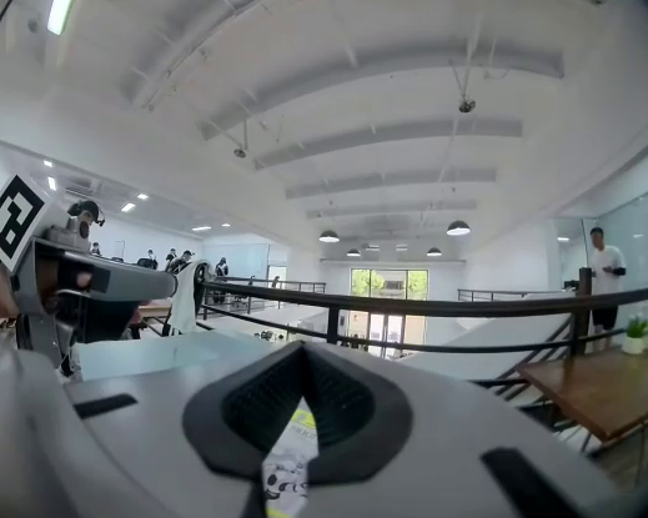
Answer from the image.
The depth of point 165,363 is 1.6 feet.
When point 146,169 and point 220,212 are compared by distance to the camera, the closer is point 146,169.
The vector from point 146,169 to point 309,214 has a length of 16.2 feet.
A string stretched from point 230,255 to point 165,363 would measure 18.7 feet.
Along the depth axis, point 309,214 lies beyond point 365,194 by 4.3 feet.
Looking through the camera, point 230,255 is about 18.4 feet away.
